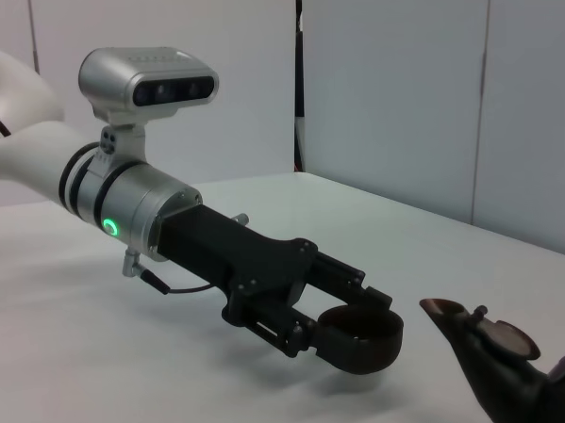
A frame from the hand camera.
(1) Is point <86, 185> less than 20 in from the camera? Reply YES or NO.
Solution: YES
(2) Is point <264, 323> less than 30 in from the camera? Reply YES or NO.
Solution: YES
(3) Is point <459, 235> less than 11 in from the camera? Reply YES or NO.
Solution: NO
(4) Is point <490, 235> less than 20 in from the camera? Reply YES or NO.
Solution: NO
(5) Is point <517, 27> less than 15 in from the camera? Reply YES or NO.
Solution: NO
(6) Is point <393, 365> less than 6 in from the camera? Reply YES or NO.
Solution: NO
